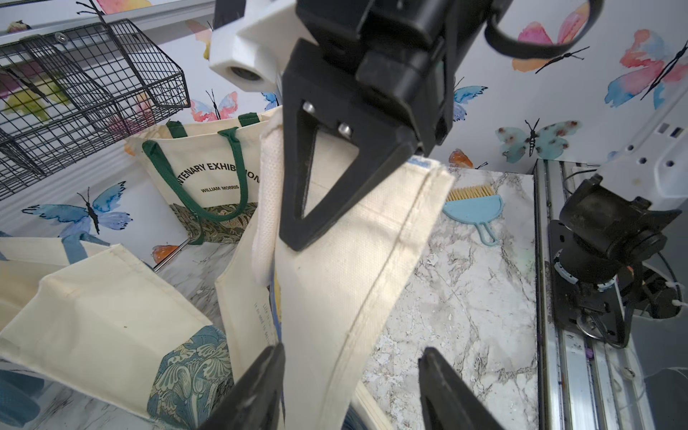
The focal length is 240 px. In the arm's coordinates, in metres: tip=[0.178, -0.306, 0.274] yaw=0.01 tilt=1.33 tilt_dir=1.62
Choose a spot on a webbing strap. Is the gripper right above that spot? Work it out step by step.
Webbing strap: at (266, 201)
Where the gripper would land: (352, 368)
Gap right in the image ≈ -0.040 m
Gap up in the image ≈ 0.065 m
Image right, in the arm's axes = (cos(yaw), sin(yaw)) = (cos(0.01), sin(0.01)) = (1.000, 0.010)
Image up, in the arm's axes = (-sin(yaw), cos(yaw)) = (-0.010, 1.000)
Move = gap right × image right + gap up × image up = -0.040 × (1.000, 0.010) + 0.065 × (-0.010, 1.000) = (-0.041, 0.065) m
New position = tip + move = (0.178, -0.306) + (-0.041, 0.065) = (0.137, -0.241) m
Distance to move = √((-0.041)² + 0.065²) = 0.077 m
Lined up (within 0.02 m)? 0.077 ≥ 0.02, so no
